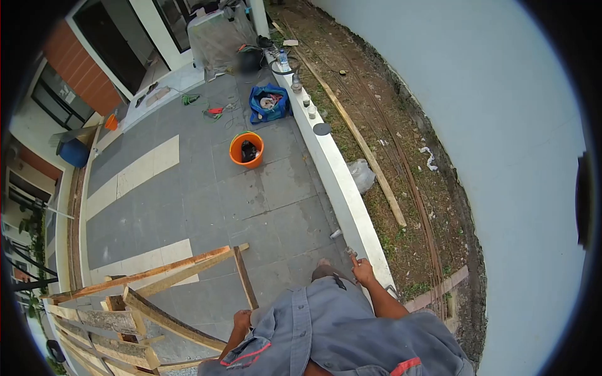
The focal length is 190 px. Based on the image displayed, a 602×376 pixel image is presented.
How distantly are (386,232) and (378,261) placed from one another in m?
0.370

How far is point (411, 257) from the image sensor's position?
117.8 cm

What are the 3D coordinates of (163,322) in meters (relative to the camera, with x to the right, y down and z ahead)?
(-0.410, 0.380, 0.401)

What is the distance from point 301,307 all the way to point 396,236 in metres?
1.143

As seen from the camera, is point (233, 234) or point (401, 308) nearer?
point (401, 308)

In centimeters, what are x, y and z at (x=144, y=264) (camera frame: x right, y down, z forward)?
(-130.3, 56.0, 121.9)

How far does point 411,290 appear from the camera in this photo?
1.117 meters

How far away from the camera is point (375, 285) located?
0.539 meters

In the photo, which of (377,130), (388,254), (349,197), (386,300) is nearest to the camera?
(386,300)

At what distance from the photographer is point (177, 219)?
1.554 metres

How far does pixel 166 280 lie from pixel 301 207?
3.727 ft

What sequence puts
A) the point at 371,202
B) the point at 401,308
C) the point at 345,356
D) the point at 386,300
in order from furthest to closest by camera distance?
1. the point at 371,202
2. the point at 386,300
3. the point at 401,308
4. the point at 345,356

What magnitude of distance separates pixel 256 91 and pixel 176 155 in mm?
1044

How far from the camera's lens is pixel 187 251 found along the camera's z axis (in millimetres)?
1477

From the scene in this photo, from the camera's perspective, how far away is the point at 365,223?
1.030 metres

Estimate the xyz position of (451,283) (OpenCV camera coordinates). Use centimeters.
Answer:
(125.6, 67.4, 106.6)

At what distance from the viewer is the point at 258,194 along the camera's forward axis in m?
1.575

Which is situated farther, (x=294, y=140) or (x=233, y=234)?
(x=294, y=140)

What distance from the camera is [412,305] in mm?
1080

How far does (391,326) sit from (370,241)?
0.803m

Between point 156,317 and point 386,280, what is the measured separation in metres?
1.076

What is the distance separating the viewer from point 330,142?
1193 millimetres

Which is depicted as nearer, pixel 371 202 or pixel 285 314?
pixel 285 314
